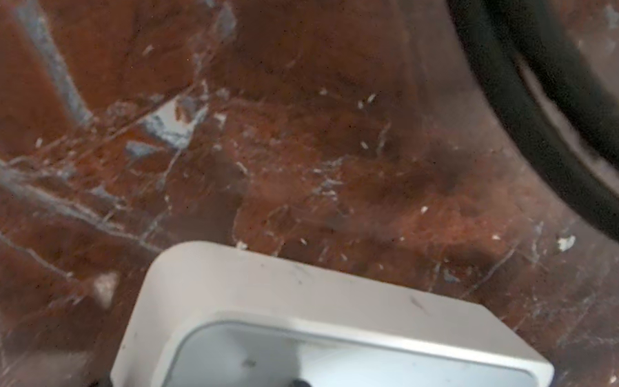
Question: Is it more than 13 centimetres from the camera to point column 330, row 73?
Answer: Nope.

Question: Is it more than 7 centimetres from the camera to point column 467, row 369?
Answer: Yep.

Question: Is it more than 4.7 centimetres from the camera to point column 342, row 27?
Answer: Yep.

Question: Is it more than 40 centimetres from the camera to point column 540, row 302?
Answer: Nope.

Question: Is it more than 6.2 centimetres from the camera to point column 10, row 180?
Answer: Yep.

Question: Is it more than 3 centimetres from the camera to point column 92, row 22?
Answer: Yep.

